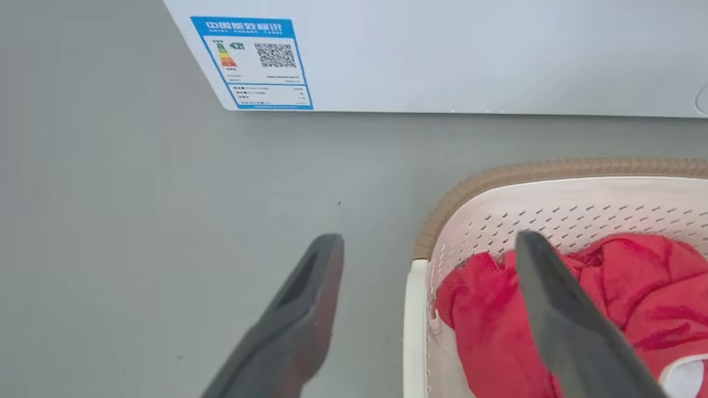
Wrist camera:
Does this frame include the basket?
yes
For my depth test, please say which of point column 644, row 283 and point column 588, row 54 is the farther object.
point column 588, row 54
Locate a blue label and estimate the distance from the camera (inches). If it isn't there, say "none".
column 254, row 63, 15.4 inches
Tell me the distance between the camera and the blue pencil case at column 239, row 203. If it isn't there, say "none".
none
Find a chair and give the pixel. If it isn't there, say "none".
none
